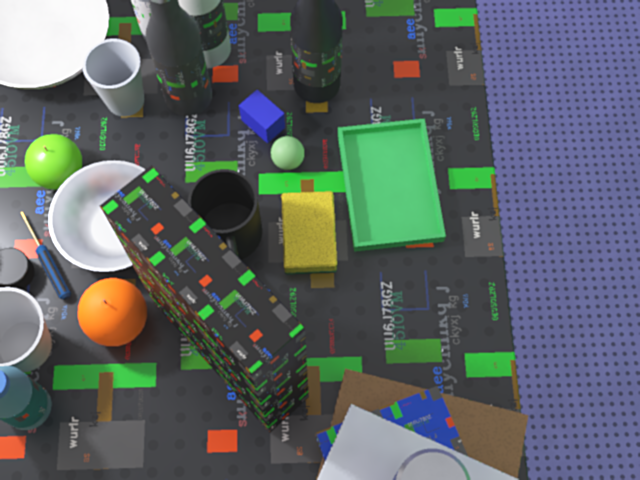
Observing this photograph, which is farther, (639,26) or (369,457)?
(639,26)

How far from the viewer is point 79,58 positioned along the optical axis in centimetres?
117.2

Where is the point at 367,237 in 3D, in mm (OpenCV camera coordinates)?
(56, -3, 1087)

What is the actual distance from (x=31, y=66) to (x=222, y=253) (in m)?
0.539

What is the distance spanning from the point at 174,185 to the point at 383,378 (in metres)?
0.349

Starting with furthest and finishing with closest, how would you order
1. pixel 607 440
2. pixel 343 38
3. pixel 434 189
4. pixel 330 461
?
1. pixel 607 440
2. pixel 343 38
3. pixel 434 189
4. pixel 330 461

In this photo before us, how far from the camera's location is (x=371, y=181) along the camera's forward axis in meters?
1.114

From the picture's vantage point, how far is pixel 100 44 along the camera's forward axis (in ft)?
3.569

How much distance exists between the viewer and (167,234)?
30.84 inches

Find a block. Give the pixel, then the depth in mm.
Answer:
(262, 116), 1108 mm

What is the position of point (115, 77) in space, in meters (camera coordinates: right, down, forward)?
(-0.255, -0.202, 1.145)

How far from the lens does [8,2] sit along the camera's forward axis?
118.2 centimetres

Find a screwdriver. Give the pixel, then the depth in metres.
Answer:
[50, 267], 1.062 metres

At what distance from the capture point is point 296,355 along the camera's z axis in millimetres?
811

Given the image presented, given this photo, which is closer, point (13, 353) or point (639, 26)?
point (13, 353)

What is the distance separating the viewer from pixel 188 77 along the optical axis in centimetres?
106.9

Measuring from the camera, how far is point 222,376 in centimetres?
99.6

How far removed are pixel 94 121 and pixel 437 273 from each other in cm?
46.4

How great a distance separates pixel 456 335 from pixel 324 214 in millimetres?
206
